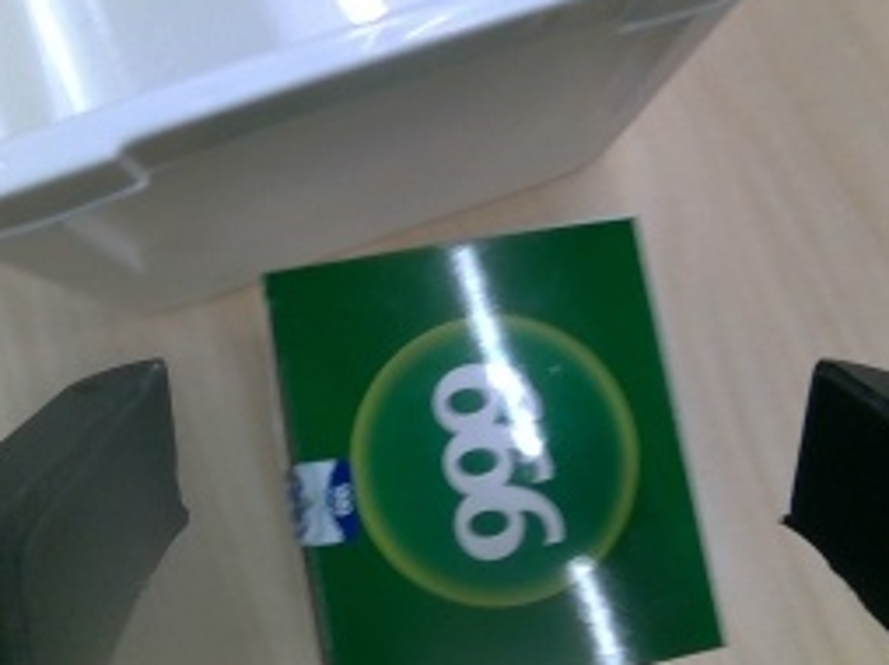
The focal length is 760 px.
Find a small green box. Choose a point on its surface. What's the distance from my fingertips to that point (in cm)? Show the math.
Where the fingertips would meet: at (478, 408), depth ≈ 11.2 cm
Small green box: at (498, 523), depth ≈ 14.2 cm
Forward = object depth − fingertip depth = 14.2 − 11.2 = 3.0 cm
Right of the fingertips ≈ 0.6 cm
Down from the fingertips ≈ 2.4 cm
Total distance = √(forward² + right² + down²) = √(3.0² + 0.6² + 2.4²) = 3.9 cm
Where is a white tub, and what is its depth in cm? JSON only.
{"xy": [155, 110], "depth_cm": 9.4}
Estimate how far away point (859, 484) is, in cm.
8.5
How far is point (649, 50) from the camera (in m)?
0.142
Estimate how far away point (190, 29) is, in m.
0.224
